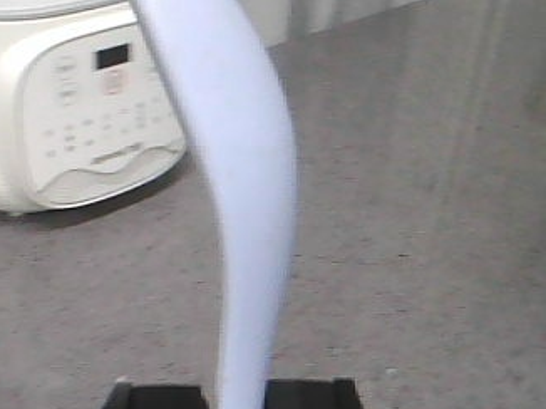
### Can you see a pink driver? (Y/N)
N

### Who is nearer to the camera, the grey counter at x=518, y=250 or the spot at pixel x=374, y=10? It may not be in the frame, in which case answer 'not visible'.
The grey counter at x=518, y=250

### depth from camera for the spot at pixel x=240, y=270
Roughly is fine. Don't use digits.
Four inches

### Depth reading at the spot at pixel x=108, y=195? Roughly is fine. Don't use digits.
Twenty-five inches

